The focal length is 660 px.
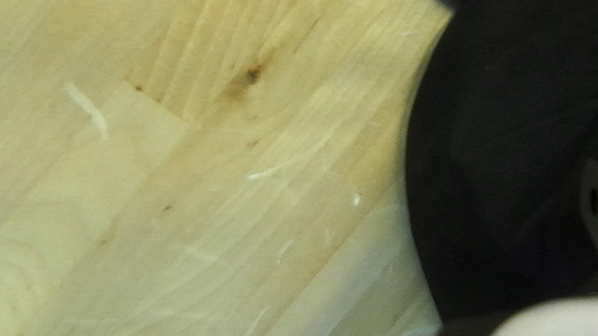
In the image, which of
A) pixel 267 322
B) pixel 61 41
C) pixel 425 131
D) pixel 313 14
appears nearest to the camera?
pixel 61 41

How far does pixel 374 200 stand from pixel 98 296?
0.113m

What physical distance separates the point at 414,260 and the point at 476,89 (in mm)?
91

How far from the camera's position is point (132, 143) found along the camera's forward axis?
0.233 metres

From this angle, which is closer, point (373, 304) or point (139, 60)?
point (139, 60)

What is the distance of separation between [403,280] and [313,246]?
55 mm

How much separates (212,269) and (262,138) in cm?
5.7

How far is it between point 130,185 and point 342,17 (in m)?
0.096

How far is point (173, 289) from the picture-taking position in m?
0.263

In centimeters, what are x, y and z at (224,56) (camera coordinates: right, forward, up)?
(-2.5, 23.1, 3.8)

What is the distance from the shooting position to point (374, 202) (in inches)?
11.05

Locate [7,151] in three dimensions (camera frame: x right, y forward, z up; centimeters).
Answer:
(-9.0, 22.0, 0.5)

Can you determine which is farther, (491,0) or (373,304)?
(373,304)

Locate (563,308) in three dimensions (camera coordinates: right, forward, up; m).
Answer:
(0.037, 0.090, -0.020)

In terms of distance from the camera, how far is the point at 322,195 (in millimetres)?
269

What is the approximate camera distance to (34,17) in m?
0.206

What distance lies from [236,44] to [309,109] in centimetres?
3.9

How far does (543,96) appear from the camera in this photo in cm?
24.9

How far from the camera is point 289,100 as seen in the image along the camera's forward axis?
0.808 ft

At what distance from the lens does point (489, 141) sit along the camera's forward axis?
0.833 feet

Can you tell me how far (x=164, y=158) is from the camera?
0.786 ft

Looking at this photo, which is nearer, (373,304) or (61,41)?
(61,41)

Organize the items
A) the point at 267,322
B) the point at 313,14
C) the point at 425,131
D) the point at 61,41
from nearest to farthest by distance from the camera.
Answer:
the point at 61,41, the point at 313,14, the point at 425,131, the point at 267,322
